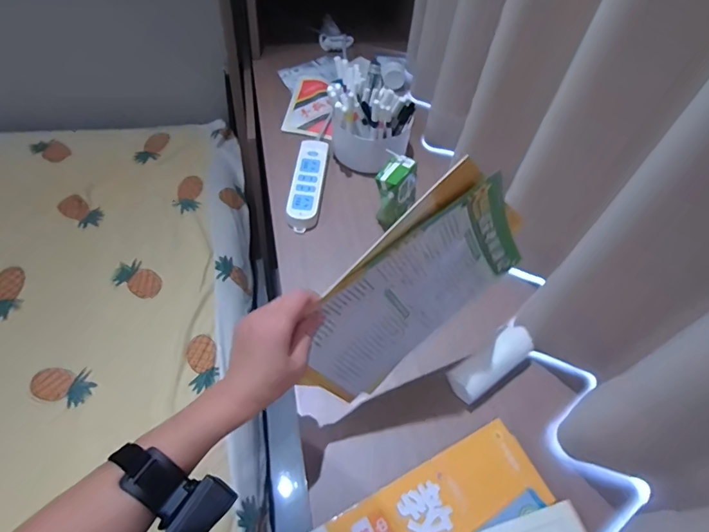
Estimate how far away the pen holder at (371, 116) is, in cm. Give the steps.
Opposite edges: (371, 62), (371, 175)
True size: about 20.4 cm
Apparent size = 175 - 62 = 113 px
Focal length: about 460 px
Distance = focal length * true size / apparent size = 460 * 20.4 / 113 = 83.0 cm
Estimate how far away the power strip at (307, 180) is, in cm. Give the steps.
Opposite edges: (314, 140), (298, 233)
True size: about 16.8 cm
Apparent size = sqrt((314 - 298)^2 + (233 - 140)^2) = 94 px
Distance = focal length * true size / apparent size = 460 * 16.8 / 94 = 82.2 cm
